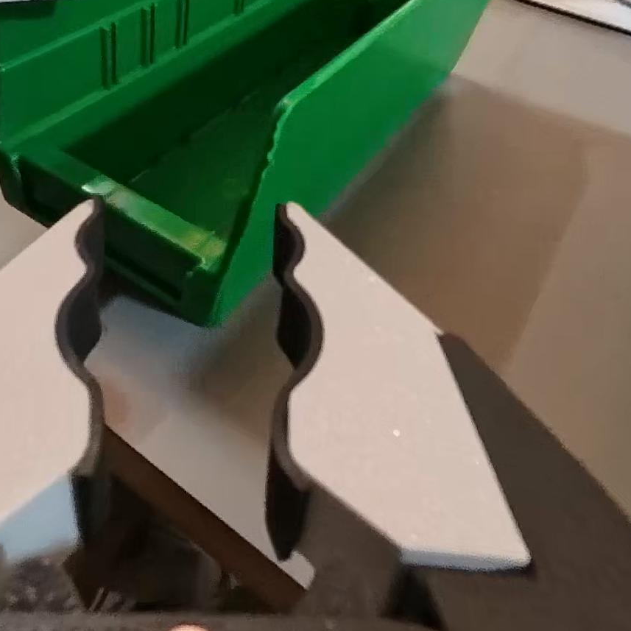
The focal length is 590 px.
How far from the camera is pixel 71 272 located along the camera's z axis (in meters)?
0.098

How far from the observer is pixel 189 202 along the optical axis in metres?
0.252

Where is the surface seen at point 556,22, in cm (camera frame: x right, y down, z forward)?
(17.1, -22.2, 46.4)

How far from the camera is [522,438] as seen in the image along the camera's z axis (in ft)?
0.276

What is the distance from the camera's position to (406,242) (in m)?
0.274

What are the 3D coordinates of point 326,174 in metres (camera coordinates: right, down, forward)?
(0.002, -0.053, 0.215)

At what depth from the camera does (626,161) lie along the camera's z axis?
352 millimetres

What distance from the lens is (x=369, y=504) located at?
0.237 ft

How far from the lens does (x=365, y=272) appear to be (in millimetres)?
110

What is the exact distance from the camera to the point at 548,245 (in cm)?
29.3

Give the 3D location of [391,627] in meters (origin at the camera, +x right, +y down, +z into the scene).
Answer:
(0.006, 0.027, 0.058)

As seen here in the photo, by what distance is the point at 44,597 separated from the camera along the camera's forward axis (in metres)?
0.056
